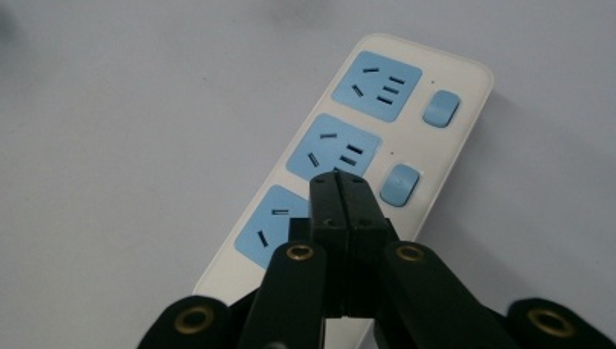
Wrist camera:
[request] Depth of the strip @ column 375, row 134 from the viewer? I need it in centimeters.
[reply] Somewhere near 15 cm.
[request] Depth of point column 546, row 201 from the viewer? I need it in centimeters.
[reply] Somewhere near 15 cm.
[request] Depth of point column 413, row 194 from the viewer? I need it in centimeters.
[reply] Somewhere near 14 cm.
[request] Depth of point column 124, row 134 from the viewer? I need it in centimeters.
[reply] Somewhere near 22 cm.
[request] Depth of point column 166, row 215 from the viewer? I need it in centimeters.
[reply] Somewhere near 19 cm.
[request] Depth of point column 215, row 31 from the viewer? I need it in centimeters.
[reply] Somewhere near 24 cm.
